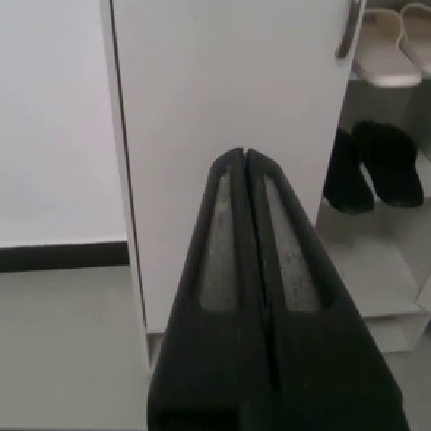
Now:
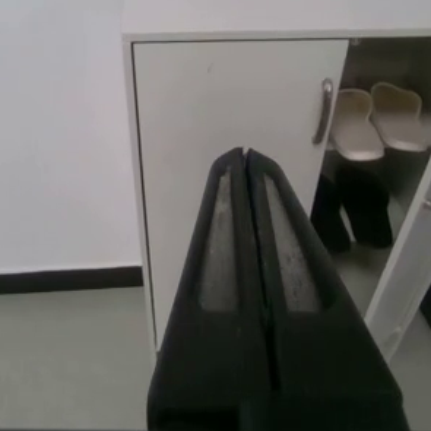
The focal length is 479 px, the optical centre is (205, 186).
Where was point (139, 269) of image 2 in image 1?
[124, 245]
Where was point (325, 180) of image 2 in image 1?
[342, 131]
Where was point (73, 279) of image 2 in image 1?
[54, 257]
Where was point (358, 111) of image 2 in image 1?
[385, 38]
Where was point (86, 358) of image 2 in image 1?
[68, 345]
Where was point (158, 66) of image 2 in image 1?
out of view
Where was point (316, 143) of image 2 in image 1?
[340, 59]
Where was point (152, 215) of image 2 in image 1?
[135, 154]
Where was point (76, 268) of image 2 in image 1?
[58, 243]
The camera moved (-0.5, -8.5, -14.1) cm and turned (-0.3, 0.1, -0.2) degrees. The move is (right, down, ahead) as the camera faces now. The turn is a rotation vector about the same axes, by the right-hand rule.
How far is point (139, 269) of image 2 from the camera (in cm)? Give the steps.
In image 1: (124, 245)
Lens distortion: small
Without the rotation = (124, 245) rotated by (0.3, -0.1, 0.2) degrees = (123, 242)
Disparity in y = 242 - 269 = -27 px
Pixels from centre = 242 - 186 = 56 px
Depth = (focal length · move down - pixels from centre · move ahead) / disparity = (479 · (-8.5) - 56 · (-14.1)) / (-27) = (-4071.5 - (-789.6)) / (-27) = -3281.9 / (-27) = 121.6 cm
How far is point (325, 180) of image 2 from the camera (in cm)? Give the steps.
In image 1: (342, 131)
Lens distortion: small
Without the rotation = (342, 131) rotated by (0.3, -0.1, 0.2) degrees = (341, 129)
Disparity in y = 129 - 180 = -51 px
Pixels from centre = 129 - 186 = -57 px
Depth = (focal length · move down - pixels from centre · move ahead) / disparity = (479 · (-8.5) - (-57) · (-14.1)) / (-51) = (-4071.5 - 803.7) / (-51) = -4875.2 / (-51) = 95.6 cm
